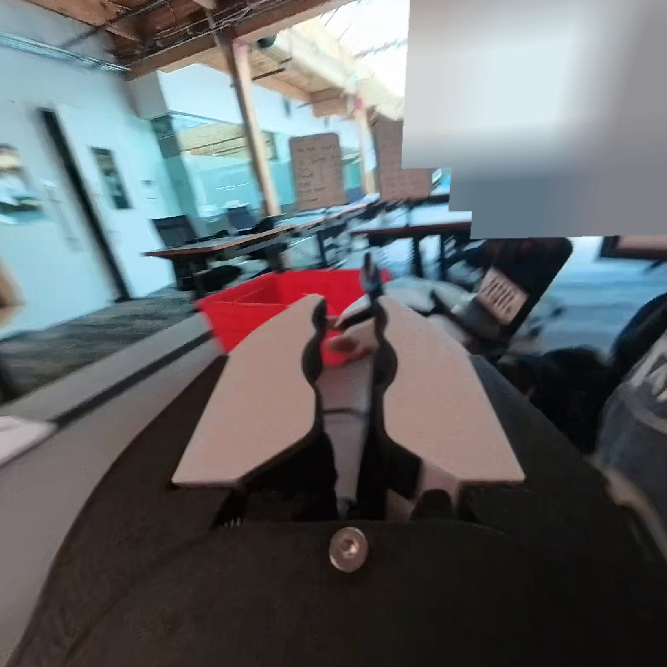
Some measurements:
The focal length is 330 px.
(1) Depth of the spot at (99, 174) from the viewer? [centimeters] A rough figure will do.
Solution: Looks like 451 centimeters.
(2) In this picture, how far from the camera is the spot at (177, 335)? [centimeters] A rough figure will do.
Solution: The spot at (177, 335) sits about 77 centimeters away.
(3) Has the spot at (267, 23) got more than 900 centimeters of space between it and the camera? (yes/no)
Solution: No.
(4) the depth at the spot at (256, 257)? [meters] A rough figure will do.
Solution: It's 3.83 meters away.
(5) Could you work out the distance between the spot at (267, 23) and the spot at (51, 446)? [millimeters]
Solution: They're about 5064 millimeters apart.
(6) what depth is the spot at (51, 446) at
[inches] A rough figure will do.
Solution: Maybe 17 inches.
